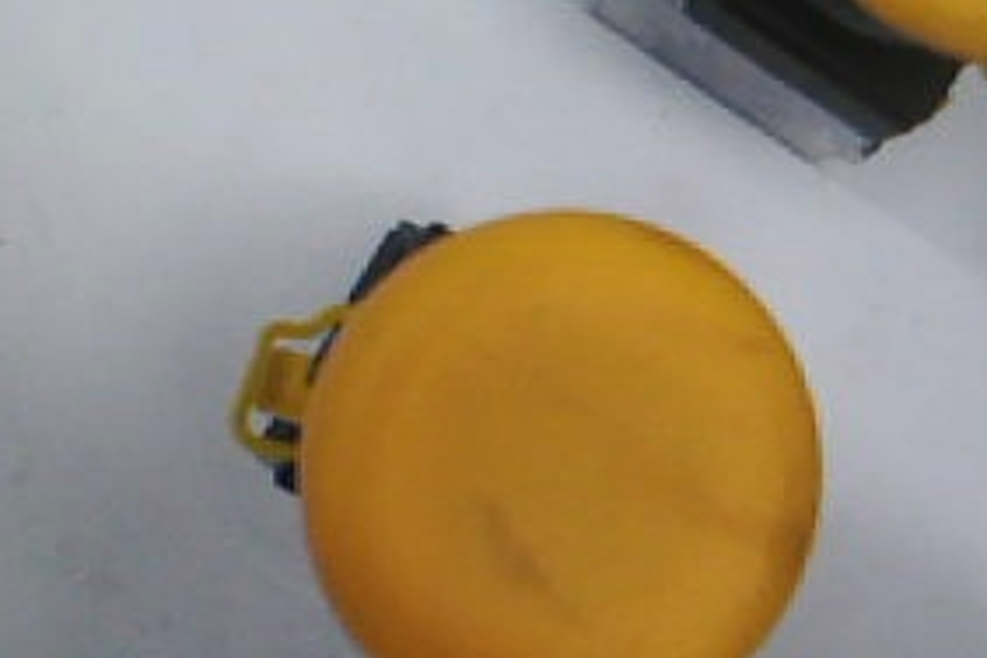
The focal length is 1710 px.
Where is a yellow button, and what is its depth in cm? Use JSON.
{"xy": [561, 446], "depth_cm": 12.3}
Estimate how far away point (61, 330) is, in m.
0.189
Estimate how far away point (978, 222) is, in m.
0.209
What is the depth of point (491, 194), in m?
0.198
